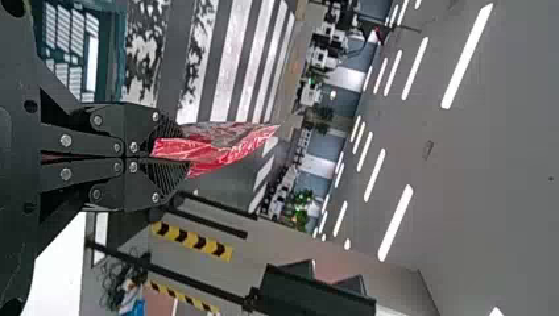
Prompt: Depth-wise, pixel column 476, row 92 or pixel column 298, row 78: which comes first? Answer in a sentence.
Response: The nearer one is pixel column 476, row 92.

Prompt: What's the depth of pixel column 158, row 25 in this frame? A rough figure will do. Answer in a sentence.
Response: It's roughly 1.9 meters from the lens.

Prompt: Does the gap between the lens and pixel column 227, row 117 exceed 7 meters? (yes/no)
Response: No

